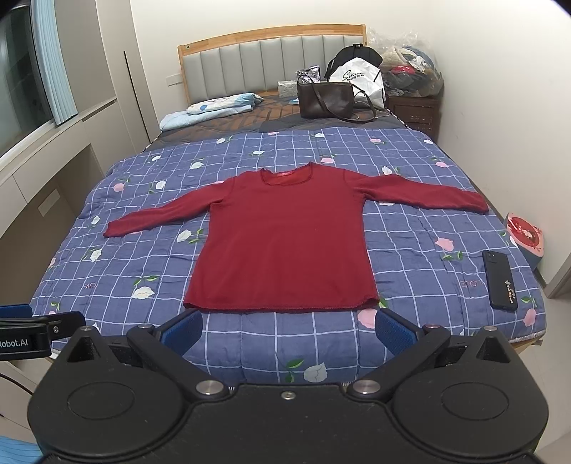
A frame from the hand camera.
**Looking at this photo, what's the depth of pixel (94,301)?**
Maybe 51.9 centimeters.

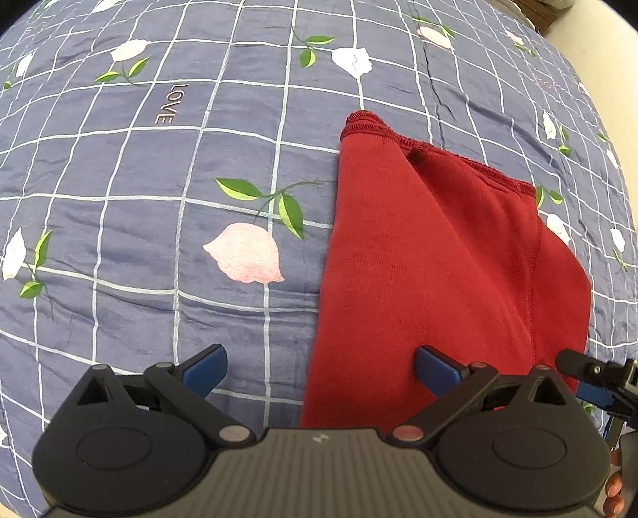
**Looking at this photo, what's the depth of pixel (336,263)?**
Maybe 16.6 centimeters.

